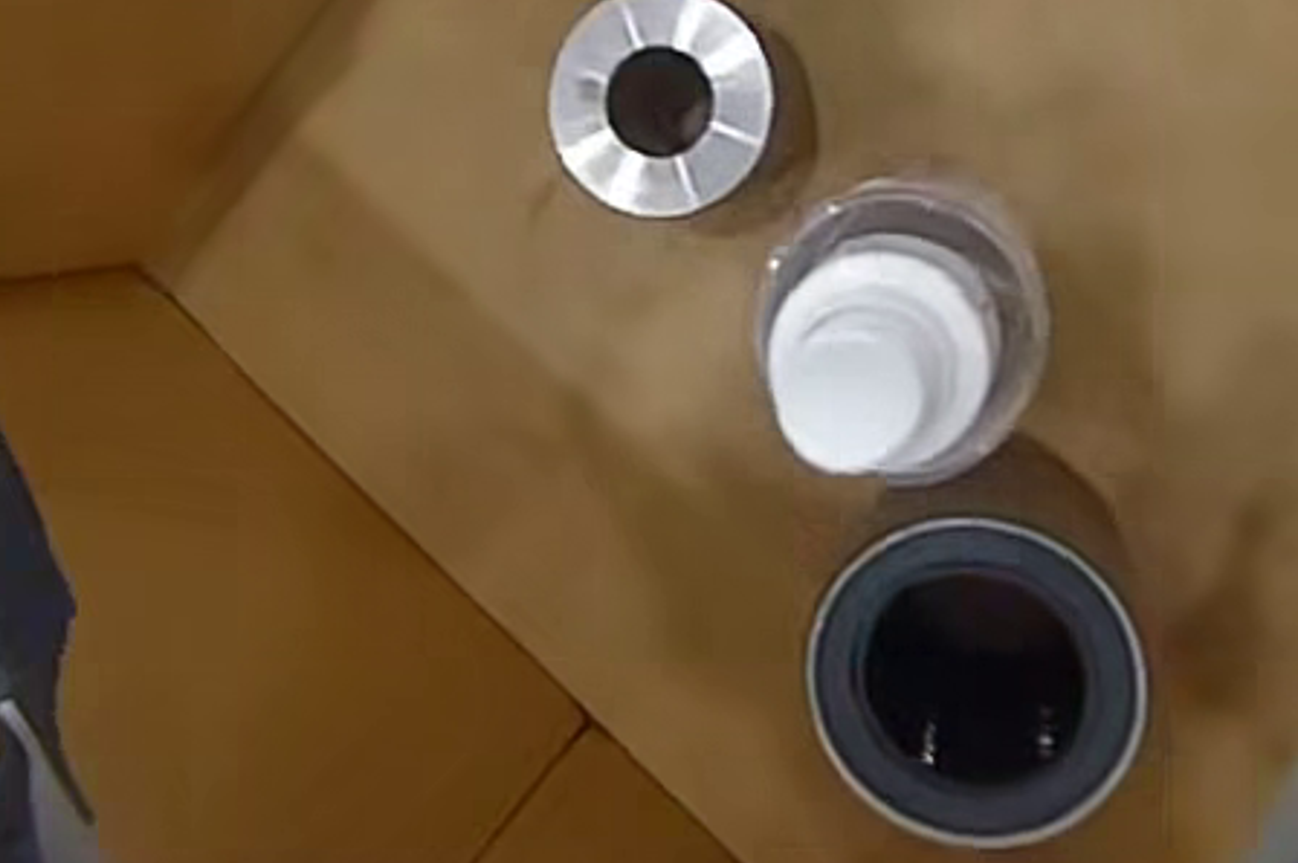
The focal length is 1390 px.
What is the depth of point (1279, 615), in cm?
25.9
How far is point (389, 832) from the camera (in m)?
0.225
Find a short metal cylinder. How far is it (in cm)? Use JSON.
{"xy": [670, 99], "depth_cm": 23.4}
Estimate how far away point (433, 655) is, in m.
0.270
